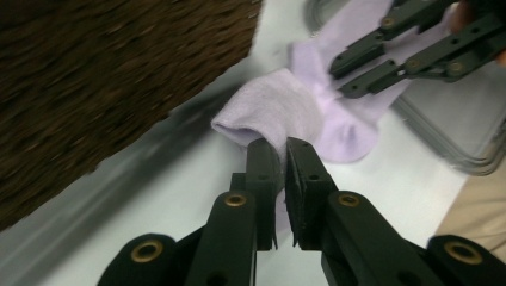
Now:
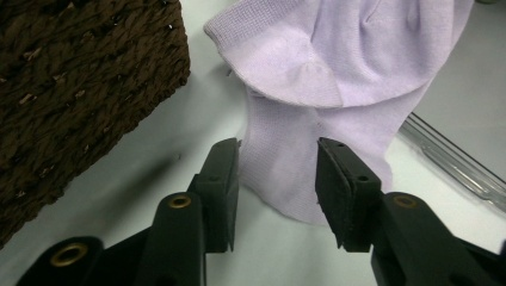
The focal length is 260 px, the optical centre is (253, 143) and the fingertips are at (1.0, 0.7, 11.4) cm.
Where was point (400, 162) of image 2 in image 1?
[388, 126]
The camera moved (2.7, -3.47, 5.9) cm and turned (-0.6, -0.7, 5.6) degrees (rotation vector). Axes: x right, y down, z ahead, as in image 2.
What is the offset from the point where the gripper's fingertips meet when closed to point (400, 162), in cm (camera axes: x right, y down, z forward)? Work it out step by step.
Same point in image 1: (388, 126)
Lens distortion: small
With the camera's turn undone = (388, 126) rotated by (0.6, 0.7, -5.6) degrees = (390, 110)
Disparity in y = 110 - 162 = -52 px
Pixels from centre = 110 - 143 = -33 px
Depth = (focal length * move down - pixels from centre * move ahead) / disparity = (260 * (-3.47) - (-33) * 5.9) / (-52) = (-902.2 - (-194.7)) / (-52) = -707.5 / (-52) = 13.6 cm
Right of the camera = (x - centre x) * depth / focal length = (400 - 253) * 13.6 / 260 = 7.7 cm
Down from the camera = (y - centre y) * depth / focal length = (162 - 143) * 13.6 / 260 = 1.0 cm
From the fingertips = (right, down, depth) - fingertips = (7.7, 1.0, 13.6) - (1.0, 0.7, 11.4) = (6.7, 0.3, 2.2) cm
Between the fingers? no
